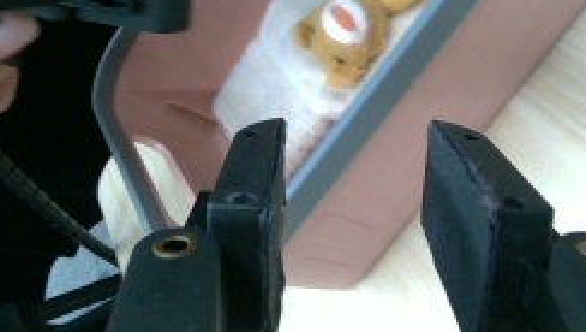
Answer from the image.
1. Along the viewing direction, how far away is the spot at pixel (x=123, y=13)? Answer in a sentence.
In this image, the depth of the spot at pixel (x=123, y=13) is roughly 18.6 centimeters.
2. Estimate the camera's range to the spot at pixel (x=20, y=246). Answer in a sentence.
The spot at pixel (x=20, y=246) has a depth from the camera of 133.8 centimeters.
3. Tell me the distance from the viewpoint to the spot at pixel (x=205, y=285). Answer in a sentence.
Relative to the camera, the spot at pixel (x=205, y=285) sits at a depth of 6.6 centimeters.
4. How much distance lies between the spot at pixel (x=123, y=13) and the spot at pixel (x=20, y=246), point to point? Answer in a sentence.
The spot at pixel (x=123, y=13) and the spot at pixel (x=20, y=246) sit about 133.3 centimeters from each other.
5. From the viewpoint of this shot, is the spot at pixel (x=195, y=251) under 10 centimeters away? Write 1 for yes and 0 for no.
1
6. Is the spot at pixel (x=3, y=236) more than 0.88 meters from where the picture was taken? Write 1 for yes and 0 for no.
1
